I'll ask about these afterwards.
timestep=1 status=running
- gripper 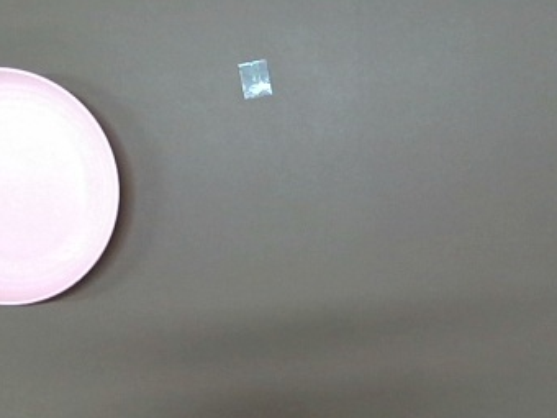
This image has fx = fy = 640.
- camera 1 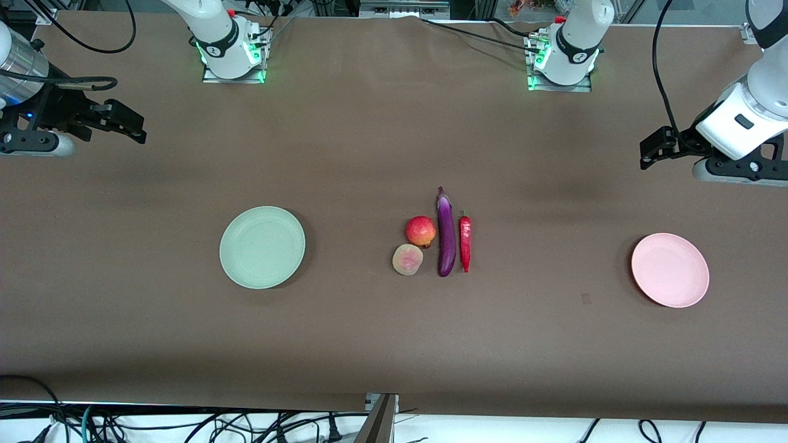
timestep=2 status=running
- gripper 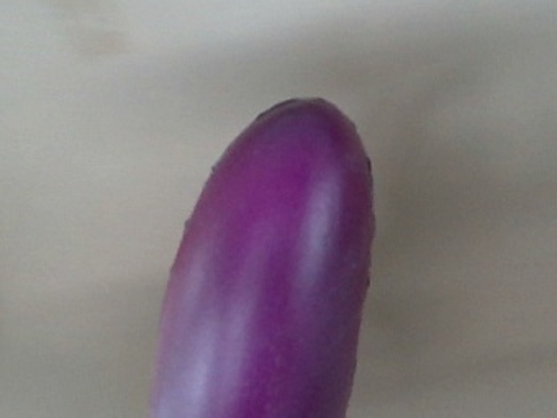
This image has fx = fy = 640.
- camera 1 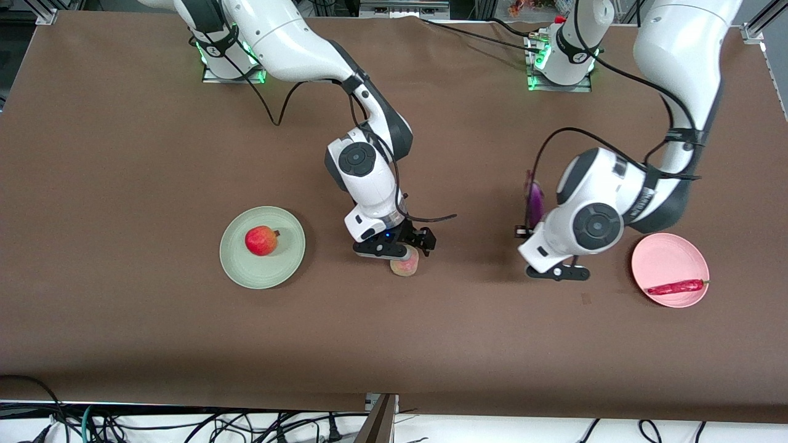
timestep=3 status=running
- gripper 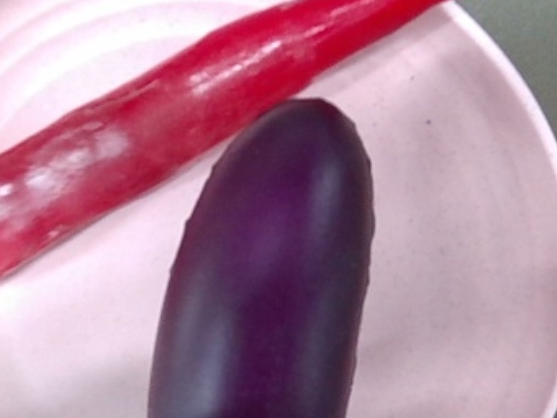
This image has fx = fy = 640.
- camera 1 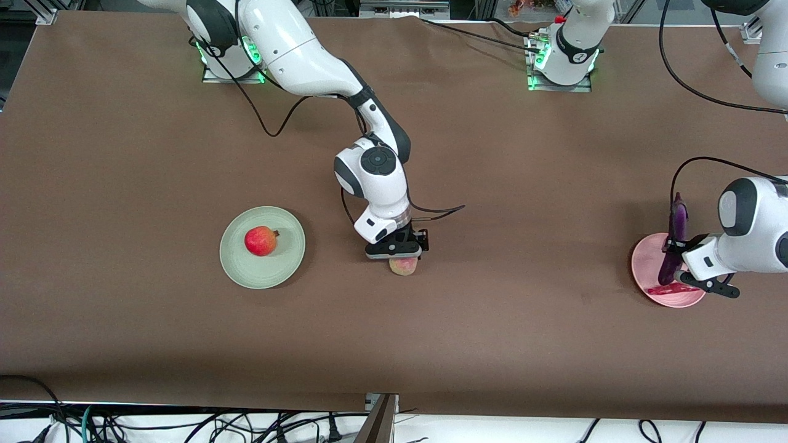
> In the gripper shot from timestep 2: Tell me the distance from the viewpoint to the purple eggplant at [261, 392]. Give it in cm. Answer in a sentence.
Relative to the camera, the purple eggplant at [261, 392] sits at a depth of 10.7 cm.
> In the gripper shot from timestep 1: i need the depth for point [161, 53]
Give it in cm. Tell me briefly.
Point [161, 53] sits 55.3 cm from the camera.
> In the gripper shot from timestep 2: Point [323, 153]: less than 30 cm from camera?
yep
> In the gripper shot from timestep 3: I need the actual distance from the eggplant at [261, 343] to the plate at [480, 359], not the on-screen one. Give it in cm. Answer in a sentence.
The eggplant at [261, 343] and the plate at [480, 359] sit about 9.2 cm from each other.
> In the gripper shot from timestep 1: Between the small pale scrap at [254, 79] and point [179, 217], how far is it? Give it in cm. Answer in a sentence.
The estimated distance from the small pale scrap at [254, 79] to point [179, 217] is 13.4 cm.
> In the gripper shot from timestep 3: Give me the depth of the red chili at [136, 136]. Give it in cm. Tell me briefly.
The red chili at [136, 136] sits 15.2 cm from the camera.
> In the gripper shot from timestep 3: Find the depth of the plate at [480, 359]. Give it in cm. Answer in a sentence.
The camera is separated from the plate at [480, 359] by 17.2 cm.
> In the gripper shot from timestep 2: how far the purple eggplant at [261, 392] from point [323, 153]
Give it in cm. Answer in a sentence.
The direct distance between the purple eggplant at [261, 392] and point [323, 153] works out to 4.3 cm.
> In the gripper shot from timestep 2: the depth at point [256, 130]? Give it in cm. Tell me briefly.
Point [256, 130] lies at roughly 12.3 cm from the camera.
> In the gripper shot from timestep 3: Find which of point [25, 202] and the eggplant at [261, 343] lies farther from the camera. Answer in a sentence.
When point [25, 202] and the eggplant at [261, 343] are compared by camera distance, the farther is point [25, 202].
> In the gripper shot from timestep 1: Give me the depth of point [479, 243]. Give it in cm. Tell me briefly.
Point [479, 243] lies at roughly 54.7 cm from the camera.
